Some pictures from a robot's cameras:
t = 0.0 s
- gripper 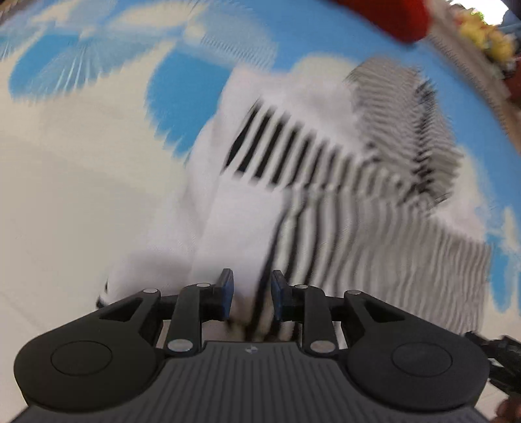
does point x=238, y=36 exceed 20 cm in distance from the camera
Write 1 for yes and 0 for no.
1
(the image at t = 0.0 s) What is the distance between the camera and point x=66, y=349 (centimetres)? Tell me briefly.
Estimated at 4.6 cm.
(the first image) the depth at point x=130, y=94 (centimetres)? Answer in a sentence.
The depth is 23.9 cm.
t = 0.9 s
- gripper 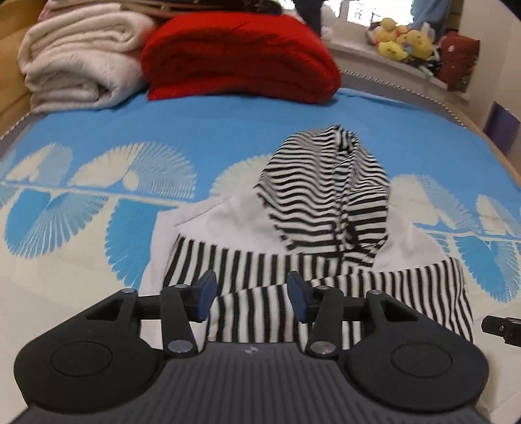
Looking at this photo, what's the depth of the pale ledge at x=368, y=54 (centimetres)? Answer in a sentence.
I'd estimate 88.2 cm.
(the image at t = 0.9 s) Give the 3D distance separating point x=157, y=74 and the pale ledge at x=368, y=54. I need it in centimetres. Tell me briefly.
Close to 96.1 cm.
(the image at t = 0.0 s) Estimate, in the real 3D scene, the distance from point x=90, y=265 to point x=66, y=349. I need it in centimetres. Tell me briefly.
Approximately 17.2 cm.
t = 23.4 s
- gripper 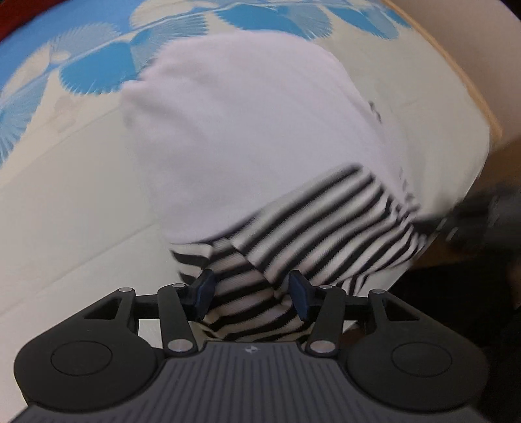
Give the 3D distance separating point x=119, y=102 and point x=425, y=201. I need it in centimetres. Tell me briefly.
roughly 44.0 cm
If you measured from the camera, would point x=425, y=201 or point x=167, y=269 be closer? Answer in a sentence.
The nearer one is point x=167, y=269.
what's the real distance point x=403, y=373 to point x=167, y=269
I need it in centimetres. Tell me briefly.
Roughly 19.0 cm in a straight line.
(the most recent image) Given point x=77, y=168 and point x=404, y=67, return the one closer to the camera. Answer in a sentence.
That's point x=77, y=168.
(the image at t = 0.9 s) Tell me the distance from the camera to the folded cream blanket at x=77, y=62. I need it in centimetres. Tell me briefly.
Estimated at 49.2 cm.
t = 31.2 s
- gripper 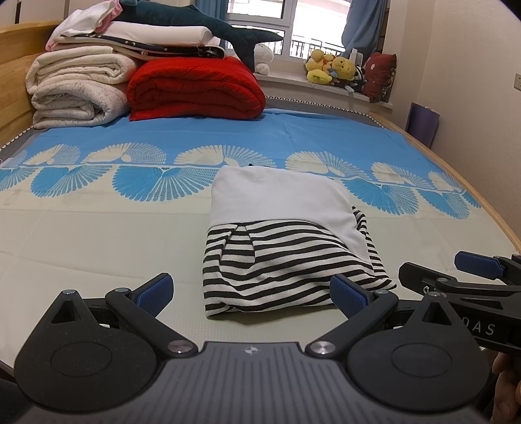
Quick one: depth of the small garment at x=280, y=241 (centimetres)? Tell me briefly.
Somewhere near 32.2 cm.
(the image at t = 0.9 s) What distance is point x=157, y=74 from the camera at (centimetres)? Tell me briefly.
59.3 cm or so.
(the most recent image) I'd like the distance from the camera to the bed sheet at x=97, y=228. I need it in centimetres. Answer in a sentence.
It's about 39.0 cm away.
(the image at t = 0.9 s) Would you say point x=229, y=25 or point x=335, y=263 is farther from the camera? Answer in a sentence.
Point x=229, y=25 is farther.
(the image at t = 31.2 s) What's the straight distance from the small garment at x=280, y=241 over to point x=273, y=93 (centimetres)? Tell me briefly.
127.5 cm or so.
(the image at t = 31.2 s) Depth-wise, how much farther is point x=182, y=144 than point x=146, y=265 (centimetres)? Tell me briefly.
Approximately 36.4 cm.
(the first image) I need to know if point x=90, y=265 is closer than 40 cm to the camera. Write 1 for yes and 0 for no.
1
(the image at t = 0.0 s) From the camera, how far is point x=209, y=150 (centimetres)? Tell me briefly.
About 24.0 cm.
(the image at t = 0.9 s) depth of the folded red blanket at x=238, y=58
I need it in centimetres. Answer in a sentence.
That's 55.5 cm.
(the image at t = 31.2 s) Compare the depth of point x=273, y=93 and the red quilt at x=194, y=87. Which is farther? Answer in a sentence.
The farther one is point x=273, y=93.
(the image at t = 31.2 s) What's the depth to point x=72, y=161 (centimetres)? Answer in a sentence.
The camera is 57.6 cm from point x=72, y=161.
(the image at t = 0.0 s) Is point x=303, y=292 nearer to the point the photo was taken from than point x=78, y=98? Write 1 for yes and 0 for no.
1
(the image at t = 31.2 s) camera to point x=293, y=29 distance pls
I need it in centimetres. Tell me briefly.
Maybe 173.4 cm.
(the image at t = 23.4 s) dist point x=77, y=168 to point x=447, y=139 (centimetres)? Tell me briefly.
Roughly 63.0 cm.
